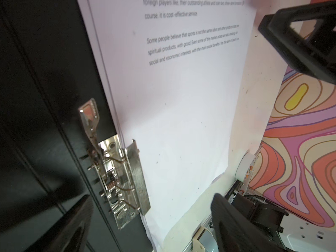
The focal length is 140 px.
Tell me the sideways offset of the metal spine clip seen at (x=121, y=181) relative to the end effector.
Left 0.02 m

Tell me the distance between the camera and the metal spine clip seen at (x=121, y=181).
About 0.12 m

